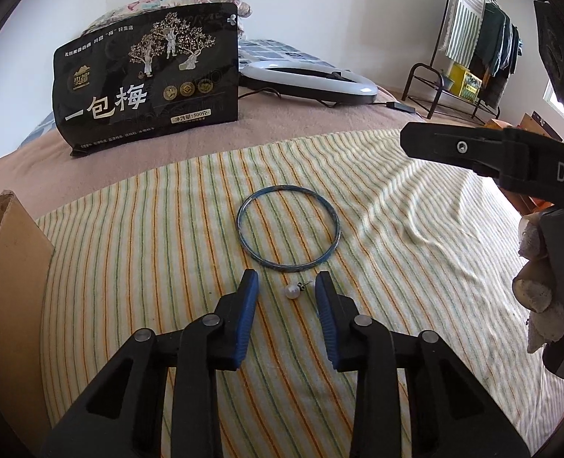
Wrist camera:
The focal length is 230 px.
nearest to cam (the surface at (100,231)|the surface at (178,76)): the surface at (100,231)
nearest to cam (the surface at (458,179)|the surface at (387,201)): the surface at (387,201)
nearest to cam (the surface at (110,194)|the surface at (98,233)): the surface at (98,233)
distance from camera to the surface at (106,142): 20 centimeters
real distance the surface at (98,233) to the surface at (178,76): 18 centimeters
